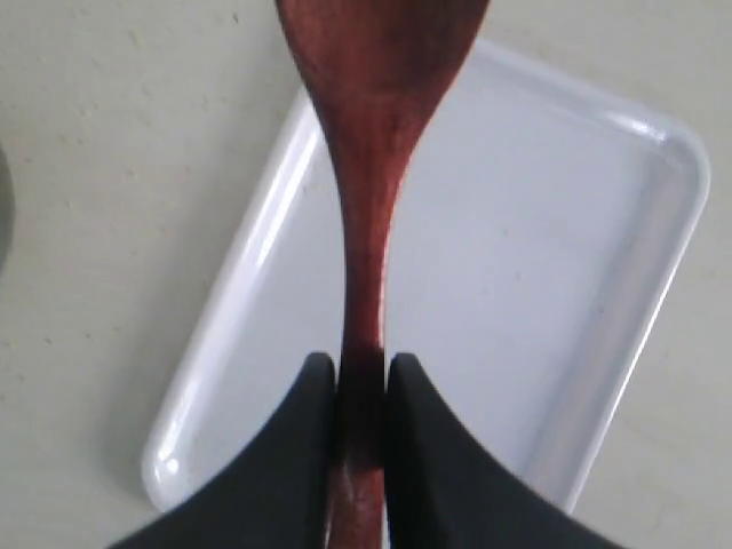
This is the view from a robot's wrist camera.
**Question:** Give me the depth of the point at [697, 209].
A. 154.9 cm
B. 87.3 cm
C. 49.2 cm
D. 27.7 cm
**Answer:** D

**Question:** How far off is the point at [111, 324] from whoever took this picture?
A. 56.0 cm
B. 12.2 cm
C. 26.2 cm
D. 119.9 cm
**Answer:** C

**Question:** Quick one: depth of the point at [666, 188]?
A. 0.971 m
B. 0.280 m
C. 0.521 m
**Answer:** B

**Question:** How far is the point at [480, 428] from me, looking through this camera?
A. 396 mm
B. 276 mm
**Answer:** B

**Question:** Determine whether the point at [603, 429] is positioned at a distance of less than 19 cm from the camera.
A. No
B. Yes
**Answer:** A

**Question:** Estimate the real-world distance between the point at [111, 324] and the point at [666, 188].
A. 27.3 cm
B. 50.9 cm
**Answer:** A

